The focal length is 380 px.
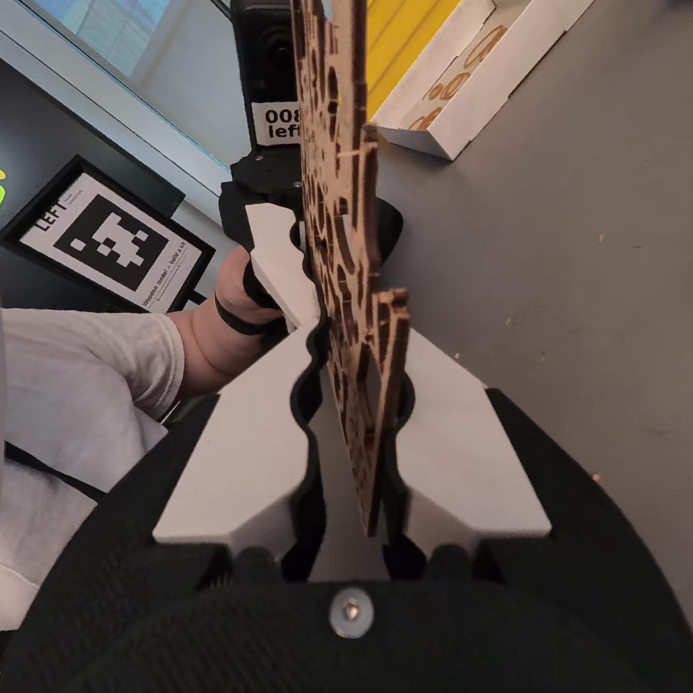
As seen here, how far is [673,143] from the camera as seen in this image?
155 millimetres

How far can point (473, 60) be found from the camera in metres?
0.371

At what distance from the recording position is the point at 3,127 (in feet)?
3.723

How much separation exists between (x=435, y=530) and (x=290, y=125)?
9.69 inches

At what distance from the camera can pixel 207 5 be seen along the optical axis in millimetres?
2229

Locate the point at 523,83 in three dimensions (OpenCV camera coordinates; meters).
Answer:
(0.131, -0.194, 0.279)

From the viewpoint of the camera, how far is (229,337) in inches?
16.52

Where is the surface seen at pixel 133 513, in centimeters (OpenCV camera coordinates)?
(-3.7, 2.9, 6.8)

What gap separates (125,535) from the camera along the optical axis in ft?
0.211

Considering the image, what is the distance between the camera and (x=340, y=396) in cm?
15.7

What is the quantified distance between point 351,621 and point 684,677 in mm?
42

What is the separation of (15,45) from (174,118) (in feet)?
2.592

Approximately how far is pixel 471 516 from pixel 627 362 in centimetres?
9.8

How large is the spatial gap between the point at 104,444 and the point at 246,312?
160mm

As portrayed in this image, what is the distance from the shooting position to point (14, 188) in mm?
1203

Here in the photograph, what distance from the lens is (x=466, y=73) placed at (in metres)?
0.370

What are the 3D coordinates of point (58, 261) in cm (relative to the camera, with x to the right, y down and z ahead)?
(-52.6, -15.3, 71.6)
